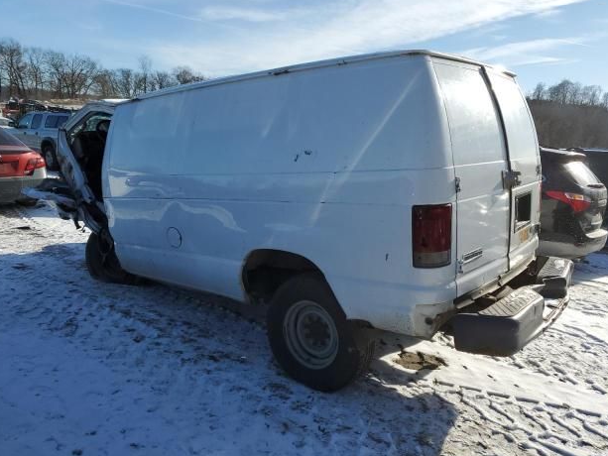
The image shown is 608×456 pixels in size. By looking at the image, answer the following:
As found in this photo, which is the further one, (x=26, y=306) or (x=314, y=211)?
(x=26, y=306)

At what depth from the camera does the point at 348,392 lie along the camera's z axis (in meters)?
3.57

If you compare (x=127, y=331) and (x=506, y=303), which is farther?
(x=127, y=331)

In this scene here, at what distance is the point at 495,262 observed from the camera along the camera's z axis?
3.50 meters

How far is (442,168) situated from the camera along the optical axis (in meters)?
2.87

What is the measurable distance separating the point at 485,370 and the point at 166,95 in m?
3.76

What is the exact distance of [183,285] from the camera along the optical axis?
461 cm

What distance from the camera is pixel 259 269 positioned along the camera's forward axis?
4056 mm

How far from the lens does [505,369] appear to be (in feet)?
13.0

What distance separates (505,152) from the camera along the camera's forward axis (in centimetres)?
359

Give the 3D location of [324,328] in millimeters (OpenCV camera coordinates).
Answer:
(155, 747, 3568)

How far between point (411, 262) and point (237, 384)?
5.48 ft

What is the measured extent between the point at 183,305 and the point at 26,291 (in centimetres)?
188

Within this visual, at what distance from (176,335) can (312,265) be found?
1.73 meters

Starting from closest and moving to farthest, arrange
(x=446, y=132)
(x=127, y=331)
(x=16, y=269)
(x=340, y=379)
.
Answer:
(x=446, y=132) < (x=340, y=379) < (x=127, y=331) < (x=16, y=269)

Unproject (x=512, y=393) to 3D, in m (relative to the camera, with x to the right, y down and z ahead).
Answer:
(1.56, 1.24, 3.60)

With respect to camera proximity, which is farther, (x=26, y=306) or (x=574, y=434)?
(x=26, y=306)

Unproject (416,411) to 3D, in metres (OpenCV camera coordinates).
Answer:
(0.78, 1.28, 3.35)

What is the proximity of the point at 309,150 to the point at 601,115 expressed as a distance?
226ft

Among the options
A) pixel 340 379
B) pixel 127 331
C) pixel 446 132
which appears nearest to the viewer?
pixel 446 132

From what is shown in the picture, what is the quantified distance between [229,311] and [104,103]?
285 cm

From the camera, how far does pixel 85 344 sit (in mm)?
4219

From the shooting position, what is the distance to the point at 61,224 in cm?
959
